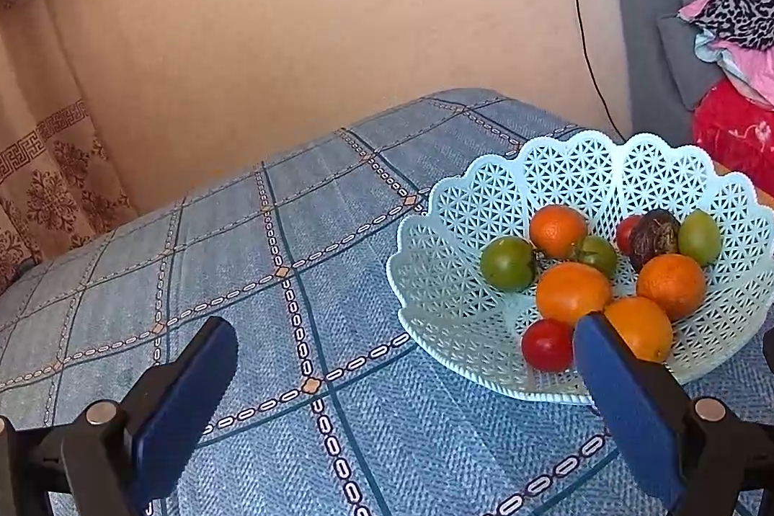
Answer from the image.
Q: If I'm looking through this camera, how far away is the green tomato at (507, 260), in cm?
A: 25.4 centimetres
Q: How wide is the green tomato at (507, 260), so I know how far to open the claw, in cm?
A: 3.3 centimetres
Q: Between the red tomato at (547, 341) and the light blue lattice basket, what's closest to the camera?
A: The red tomato
